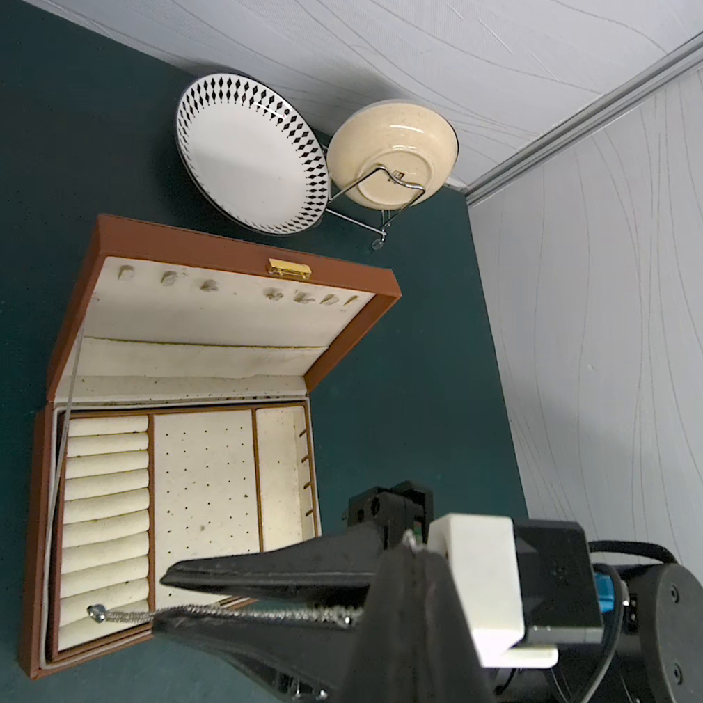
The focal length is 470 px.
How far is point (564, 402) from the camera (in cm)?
82.9
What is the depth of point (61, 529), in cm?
33.0
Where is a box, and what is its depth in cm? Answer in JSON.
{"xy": [207, 326], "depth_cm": 37.8}
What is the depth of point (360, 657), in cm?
6.7
